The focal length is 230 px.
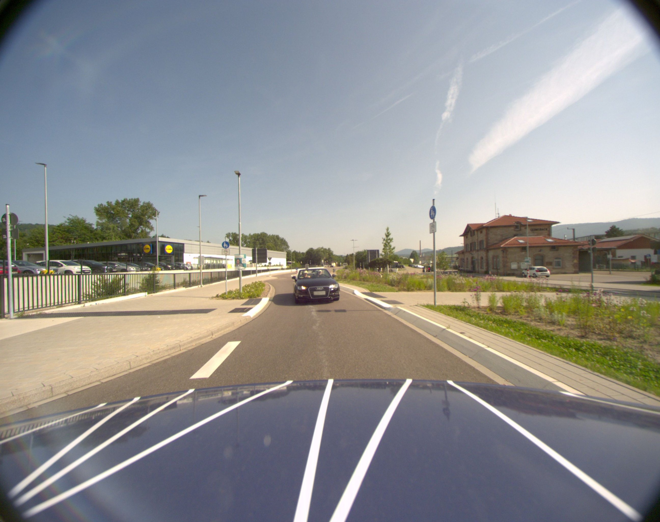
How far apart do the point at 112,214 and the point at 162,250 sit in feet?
170

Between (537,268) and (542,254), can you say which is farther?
(542,254)

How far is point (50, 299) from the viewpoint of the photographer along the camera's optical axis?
16141mm

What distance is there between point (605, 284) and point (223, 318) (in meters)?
28.5

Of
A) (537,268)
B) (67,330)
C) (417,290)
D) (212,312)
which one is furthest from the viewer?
(537,268)

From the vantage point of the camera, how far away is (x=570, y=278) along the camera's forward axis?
90.1 feet

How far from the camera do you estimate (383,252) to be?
31715mm

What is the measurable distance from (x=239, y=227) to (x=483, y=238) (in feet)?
150

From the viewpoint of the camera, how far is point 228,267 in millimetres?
56143

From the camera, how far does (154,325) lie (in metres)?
6.38

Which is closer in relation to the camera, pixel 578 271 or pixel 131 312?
pixel 131 312

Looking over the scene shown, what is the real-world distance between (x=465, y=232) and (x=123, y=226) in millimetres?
103680

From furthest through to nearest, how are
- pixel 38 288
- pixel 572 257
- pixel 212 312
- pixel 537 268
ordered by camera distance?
1. pixel 572 257
2. pixel 537 268
3. pixel 38 288
4. pixel 212 312

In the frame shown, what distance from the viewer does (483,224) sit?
139 feet

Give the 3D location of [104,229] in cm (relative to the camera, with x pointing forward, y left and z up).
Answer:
(7674, 7504, 1140)

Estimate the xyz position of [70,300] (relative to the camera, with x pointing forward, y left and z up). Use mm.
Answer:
(17601, 19771, -2760)

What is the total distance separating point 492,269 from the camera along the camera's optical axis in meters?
40.3

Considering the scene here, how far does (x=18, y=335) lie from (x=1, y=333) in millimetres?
721

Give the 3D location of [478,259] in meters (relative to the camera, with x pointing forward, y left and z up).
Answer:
(46.07, -29.15, 0.82)

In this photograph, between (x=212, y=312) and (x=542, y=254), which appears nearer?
(x=212, y=312)

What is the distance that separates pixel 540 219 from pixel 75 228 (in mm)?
119661

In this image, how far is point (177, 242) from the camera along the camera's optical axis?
51.6 m

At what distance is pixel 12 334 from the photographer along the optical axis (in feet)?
19.0
